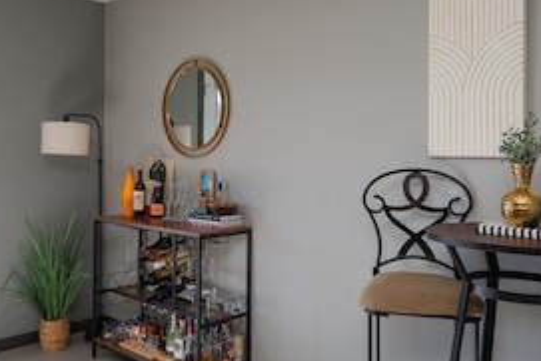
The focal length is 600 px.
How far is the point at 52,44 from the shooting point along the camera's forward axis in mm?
4031

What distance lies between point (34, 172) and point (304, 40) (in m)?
2.07

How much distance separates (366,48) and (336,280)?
1.13 m

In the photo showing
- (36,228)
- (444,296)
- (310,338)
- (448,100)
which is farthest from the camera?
(36,228)

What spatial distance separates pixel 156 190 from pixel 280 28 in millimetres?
1276

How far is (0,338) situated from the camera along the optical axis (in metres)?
3.83

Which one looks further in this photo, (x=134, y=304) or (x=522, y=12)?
(x=134, y=304)

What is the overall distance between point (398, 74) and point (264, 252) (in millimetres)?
1219

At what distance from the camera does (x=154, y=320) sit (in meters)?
3.78

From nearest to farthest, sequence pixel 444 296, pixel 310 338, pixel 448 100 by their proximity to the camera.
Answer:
pixel 444 296
pixel 448 100
pixel 310 338

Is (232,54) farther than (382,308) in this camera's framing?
Yes

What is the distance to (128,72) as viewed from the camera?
4174 millimetres

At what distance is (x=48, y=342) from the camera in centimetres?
385

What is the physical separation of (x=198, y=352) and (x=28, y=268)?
5.05ft

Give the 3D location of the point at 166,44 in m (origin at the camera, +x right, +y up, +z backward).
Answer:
(-0.69, 0.89, -3.89)

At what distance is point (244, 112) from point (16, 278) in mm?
1925

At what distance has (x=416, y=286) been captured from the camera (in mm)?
2262

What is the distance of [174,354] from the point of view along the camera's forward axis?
3.36m

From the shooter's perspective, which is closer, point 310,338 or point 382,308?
point 382,308

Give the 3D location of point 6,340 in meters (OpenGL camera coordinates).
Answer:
(-1.75, -1.06, -3.85)

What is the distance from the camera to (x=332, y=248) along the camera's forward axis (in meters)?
3.02

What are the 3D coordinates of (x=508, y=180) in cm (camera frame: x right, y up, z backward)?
(94, 0, -246)

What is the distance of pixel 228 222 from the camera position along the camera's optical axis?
131 inches
